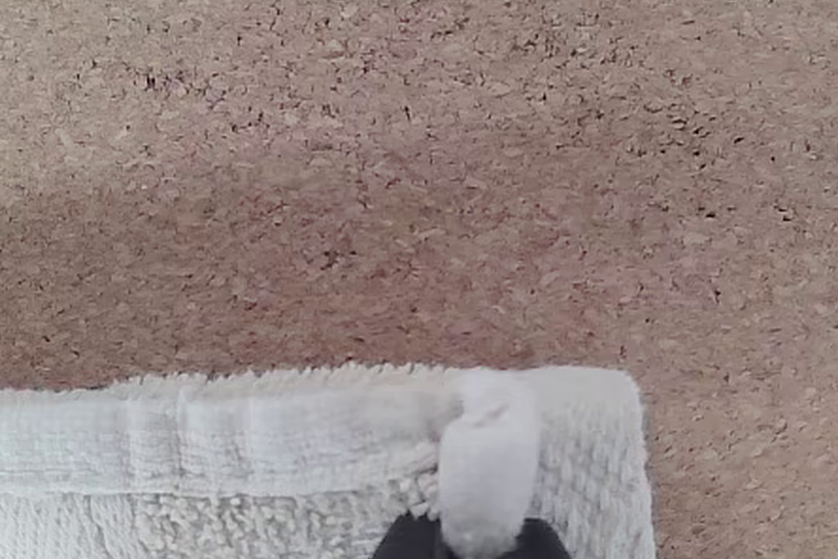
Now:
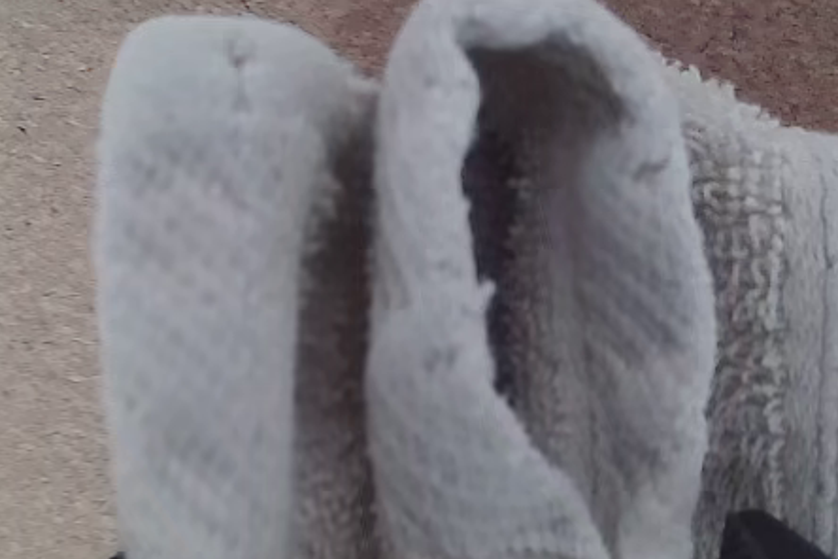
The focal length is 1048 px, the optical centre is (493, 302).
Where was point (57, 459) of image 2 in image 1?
out of view
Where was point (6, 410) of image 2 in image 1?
out of view
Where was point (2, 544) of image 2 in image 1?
out of view
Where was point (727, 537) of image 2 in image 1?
on the gripper
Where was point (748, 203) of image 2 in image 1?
out of view
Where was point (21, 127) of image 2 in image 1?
out of view
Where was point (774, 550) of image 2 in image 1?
on the gripper
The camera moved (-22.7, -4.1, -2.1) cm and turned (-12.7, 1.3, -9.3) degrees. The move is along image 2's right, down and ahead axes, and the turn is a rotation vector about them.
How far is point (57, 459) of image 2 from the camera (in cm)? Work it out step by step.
In image 1: out of view, so can't triangulate
Depth ≈ 14.6 cm
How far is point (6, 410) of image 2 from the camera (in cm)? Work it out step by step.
In image 1: out of view, so can't triangulate
Depth ≈ 14.5 cm
